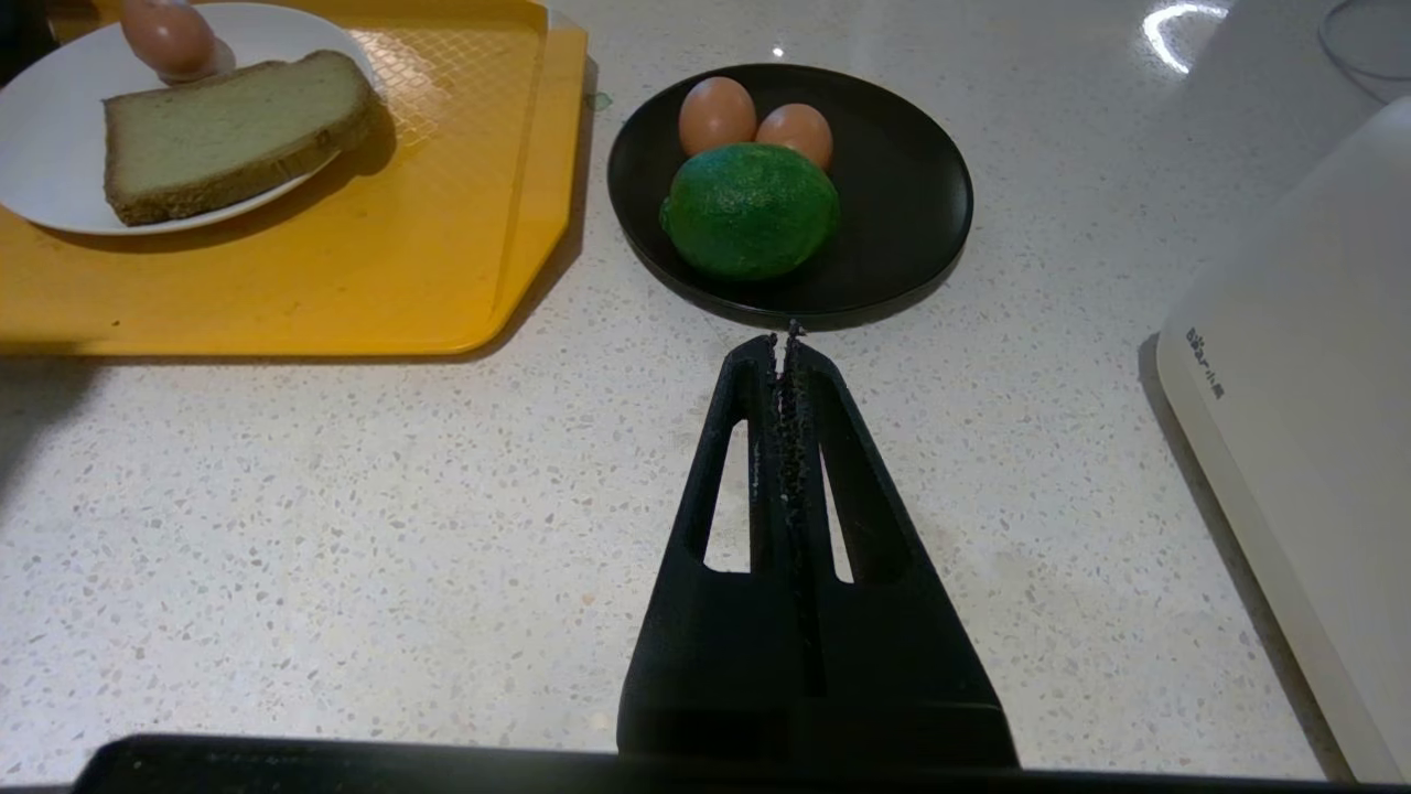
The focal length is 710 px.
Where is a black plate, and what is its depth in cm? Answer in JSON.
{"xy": [898, 172], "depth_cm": 40.9}
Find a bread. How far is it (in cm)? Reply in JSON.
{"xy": [213, 139], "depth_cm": 36.7}
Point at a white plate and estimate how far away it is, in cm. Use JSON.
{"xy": [90, 70], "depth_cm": 41.2}
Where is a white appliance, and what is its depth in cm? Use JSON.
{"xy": [1285, 334], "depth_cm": 26.6}
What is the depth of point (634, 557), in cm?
29.3
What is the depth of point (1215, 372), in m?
0.30
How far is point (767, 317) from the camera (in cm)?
34.8
